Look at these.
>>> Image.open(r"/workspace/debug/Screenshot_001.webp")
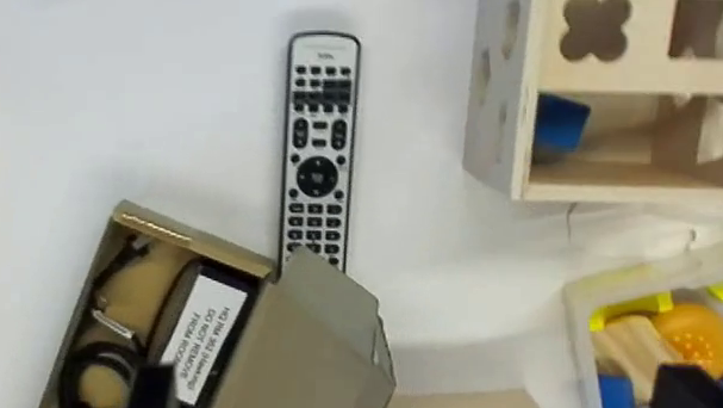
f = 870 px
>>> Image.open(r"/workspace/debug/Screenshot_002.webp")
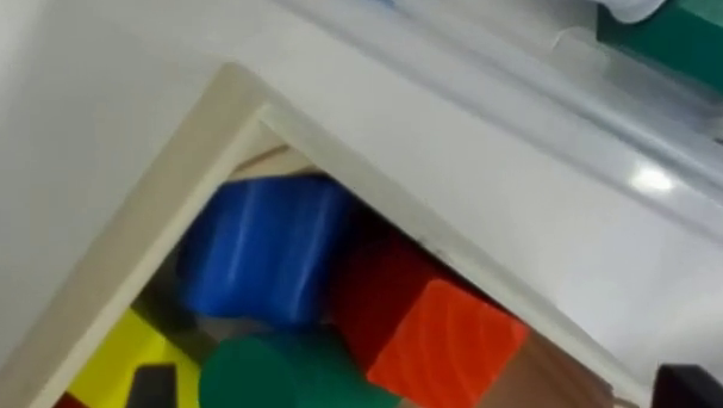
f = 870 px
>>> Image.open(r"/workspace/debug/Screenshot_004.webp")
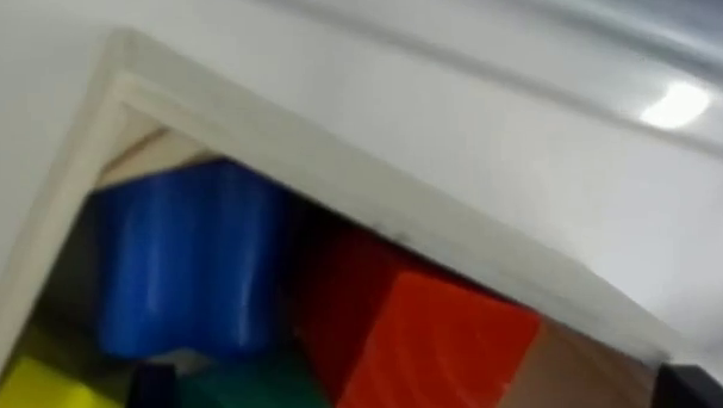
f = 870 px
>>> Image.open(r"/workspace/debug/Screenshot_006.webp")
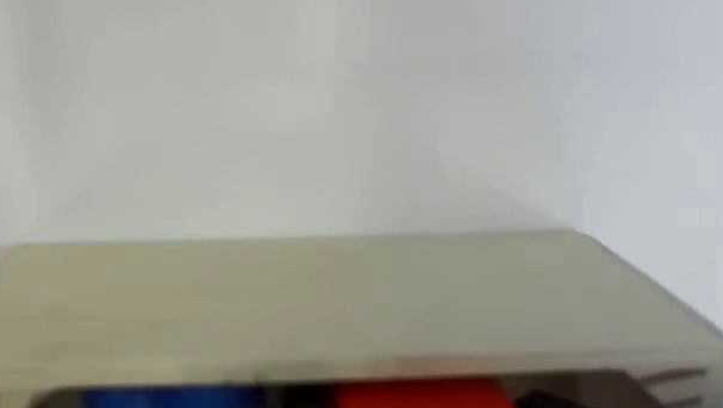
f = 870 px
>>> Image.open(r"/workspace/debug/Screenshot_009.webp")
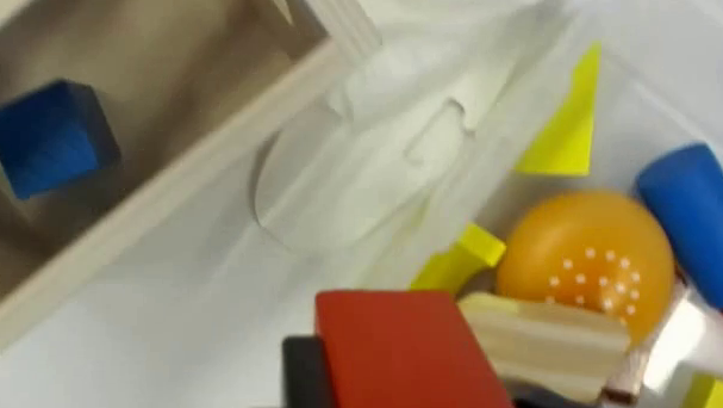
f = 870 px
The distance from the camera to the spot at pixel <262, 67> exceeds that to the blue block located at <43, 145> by 0.07 meters.
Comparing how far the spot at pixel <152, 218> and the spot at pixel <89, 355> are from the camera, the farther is the spot at pixel <89, 355>.
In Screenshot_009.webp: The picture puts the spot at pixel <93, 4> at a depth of 0.33 meters.
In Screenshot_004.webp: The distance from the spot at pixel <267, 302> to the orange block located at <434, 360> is 0.03 meters.
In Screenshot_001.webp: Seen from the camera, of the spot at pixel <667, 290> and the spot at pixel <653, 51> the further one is the spot at pixel <667, 290>.
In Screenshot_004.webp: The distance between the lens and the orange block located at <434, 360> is 0.14 meters.
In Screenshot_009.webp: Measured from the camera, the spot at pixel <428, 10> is 0.32 meters away.
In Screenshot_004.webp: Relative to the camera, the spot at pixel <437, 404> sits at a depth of 0.14 meters.
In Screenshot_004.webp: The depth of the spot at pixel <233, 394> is 0.14 meters.
